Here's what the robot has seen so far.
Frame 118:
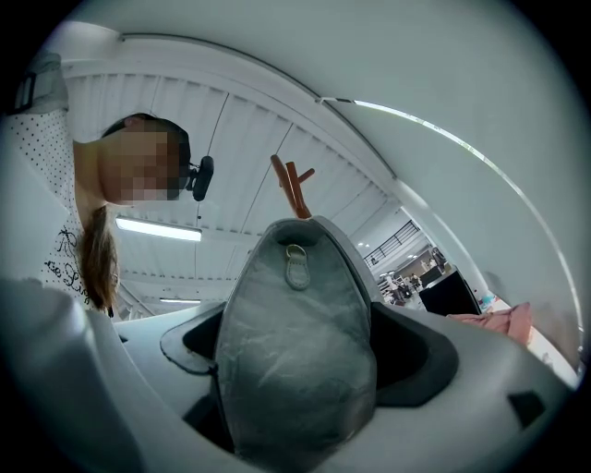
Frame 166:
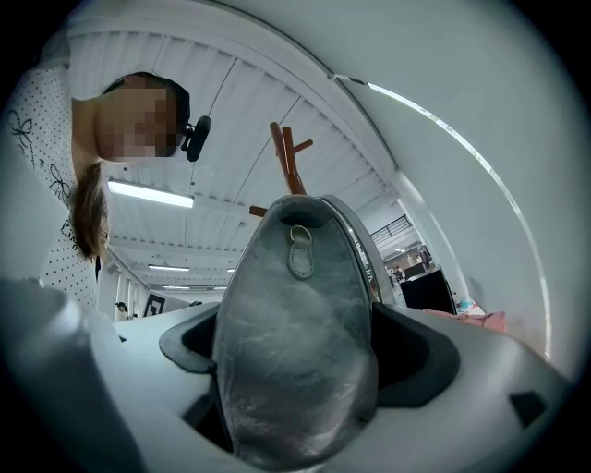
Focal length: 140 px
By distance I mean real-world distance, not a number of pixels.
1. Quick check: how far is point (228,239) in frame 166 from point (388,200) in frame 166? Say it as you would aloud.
Three hundred ninety-nine centimetres.
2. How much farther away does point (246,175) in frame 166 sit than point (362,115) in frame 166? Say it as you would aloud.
Eighty-two centimetres.
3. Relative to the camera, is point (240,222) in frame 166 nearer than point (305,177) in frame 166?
No.
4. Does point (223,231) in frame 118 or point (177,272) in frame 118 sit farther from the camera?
Point (177,272) in frame 118.
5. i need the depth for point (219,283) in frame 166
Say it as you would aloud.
Five hundred sixty-eight centimetres.
